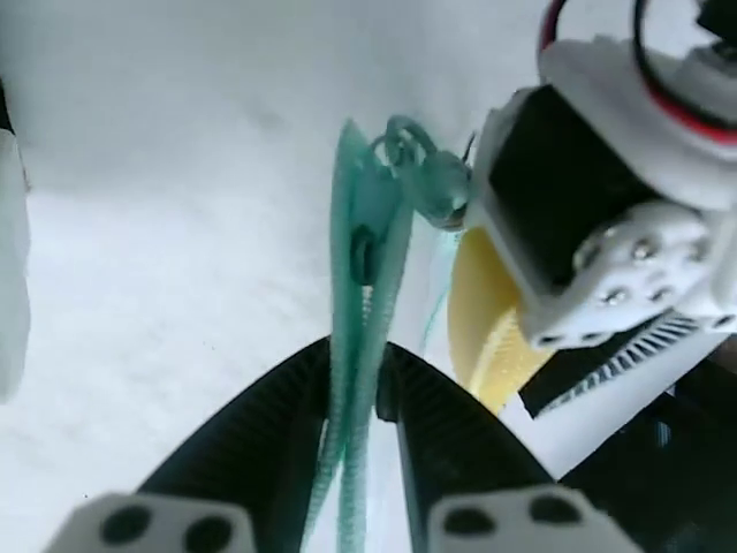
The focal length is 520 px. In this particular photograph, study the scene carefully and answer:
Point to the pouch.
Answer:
(365, 230)

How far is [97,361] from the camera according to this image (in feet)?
0.786

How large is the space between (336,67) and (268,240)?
0.267 feet

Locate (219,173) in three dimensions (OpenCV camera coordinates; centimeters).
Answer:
(-6.6, -4.3, 21.5)

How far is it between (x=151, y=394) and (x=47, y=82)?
0.152 meters

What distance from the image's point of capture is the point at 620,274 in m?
0.087

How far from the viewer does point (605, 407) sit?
47.0 centimetres

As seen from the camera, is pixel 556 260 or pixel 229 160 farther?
pixel 229 160

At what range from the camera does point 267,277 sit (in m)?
0.252

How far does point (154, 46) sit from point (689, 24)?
0.898 feet

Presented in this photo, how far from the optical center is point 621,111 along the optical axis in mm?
88

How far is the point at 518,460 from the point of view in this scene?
9.1cm

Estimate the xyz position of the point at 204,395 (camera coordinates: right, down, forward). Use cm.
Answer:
(-9.3, 6.3, 27.7)

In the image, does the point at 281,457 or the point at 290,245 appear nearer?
the point at 281,457

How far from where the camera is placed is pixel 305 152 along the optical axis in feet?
0.741

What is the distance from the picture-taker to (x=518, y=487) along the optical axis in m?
0.084

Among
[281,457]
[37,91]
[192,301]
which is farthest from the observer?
[192,301]

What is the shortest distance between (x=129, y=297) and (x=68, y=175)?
0.192 feet
